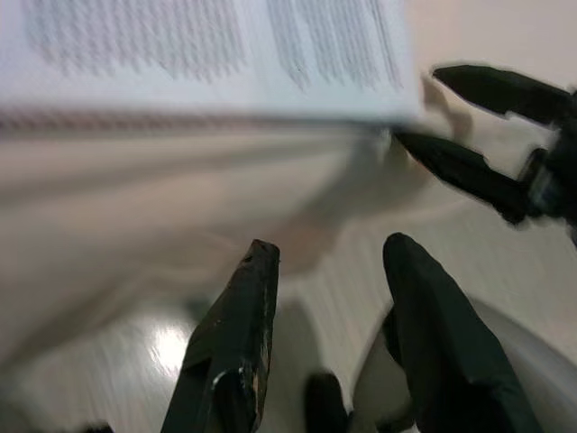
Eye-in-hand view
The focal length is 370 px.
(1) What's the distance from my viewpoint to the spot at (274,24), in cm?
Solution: 14.7 centimeters.
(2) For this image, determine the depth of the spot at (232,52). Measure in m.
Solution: I'd say 0.137 meters.
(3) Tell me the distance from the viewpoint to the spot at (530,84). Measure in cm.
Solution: The spot at (530,84) sits about 19.1 centimeters away.
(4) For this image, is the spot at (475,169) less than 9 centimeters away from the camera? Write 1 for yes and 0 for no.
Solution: 0
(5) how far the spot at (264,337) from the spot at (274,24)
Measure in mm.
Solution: Around 125 millimeters.
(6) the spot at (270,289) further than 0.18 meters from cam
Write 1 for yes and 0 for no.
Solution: 0
